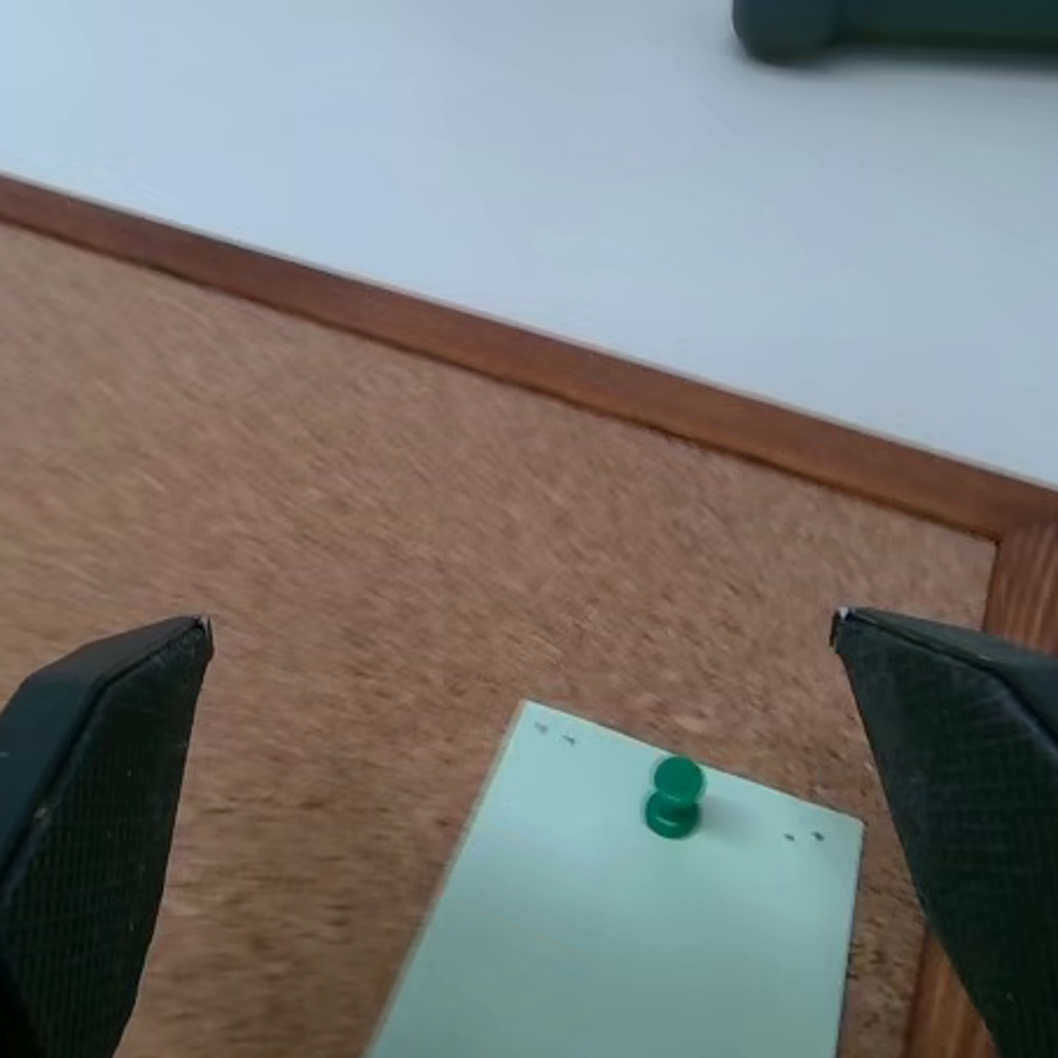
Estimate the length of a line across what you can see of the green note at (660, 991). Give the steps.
Actual size ≈ 5.0 cm
Edges: (434, 909), (836, 1055)
Apparent size = √((836 − 434)² + (1055 − 909)²) = 428 px
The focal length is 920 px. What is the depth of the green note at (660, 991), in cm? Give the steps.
Depth = focal length × actual size / apparent size = 920 × 5.0 / 428 = 10.7 cm
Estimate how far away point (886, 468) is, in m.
0.173
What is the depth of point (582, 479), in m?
0.173
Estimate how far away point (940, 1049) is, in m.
0.106
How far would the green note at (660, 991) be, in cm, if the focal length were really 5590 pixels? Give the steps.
Depth = focal length × actual size / apparent size = 5590 × 5.0 / 428 = 65.3 cm
